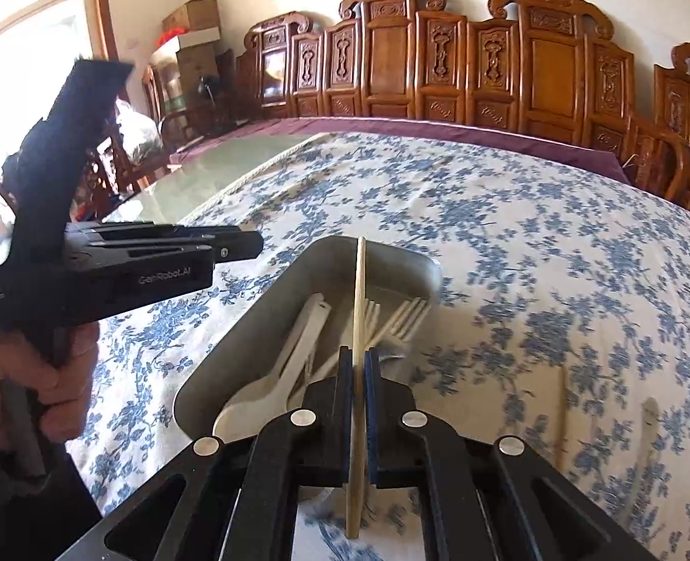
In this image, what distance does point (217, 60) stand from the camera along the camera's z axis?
1561 millimetres

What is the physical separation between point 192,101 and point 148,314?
1772mm

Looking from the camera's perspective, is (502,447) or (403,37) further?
(403,37)

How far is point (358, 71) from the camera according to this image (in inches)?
47.75

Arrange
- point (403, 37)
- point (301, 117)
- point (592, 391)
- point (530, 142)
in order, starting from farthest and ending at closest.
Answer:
point (301, 117) → point (403, 37) → point (530, 142) → point (592, 391)

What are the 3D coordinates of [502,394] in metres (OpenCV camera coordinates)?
(0.117, 0.085, 0.200)

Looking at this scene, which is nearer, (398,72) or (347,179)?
(347,179)

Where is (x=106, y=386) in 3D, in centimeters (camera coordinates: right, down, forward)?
(-26.1, 11.3, 24.8)

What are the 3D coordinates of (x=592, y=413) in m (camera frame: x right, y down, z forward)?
(0.188, 0.102, 0.165)

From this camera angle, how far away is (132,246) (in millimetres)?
107

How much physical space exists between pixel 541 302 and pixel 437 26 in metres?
1.279

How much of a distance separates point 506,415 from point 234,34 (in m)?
2.265

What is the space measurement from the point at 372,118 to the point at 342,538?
1408 mm

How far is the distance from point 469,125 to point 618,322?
111.9cm

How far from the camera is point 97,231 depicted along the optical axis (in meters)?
0.132

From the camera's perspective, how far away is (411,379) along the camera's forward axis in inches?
8.82

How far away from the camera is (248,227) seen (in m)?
0.428

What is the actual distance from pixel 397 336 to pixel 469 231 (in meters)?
0.177

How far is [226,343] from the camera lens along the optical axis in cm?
21.2

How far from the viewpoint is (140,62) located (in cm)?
136.2

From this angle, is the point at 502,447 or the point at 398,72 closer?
the point at 502,447

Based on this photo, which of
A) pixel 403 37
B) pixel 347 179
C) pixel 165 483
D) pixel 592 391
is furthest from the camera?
pixel 403 37

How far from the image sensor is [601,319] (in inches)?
8.80
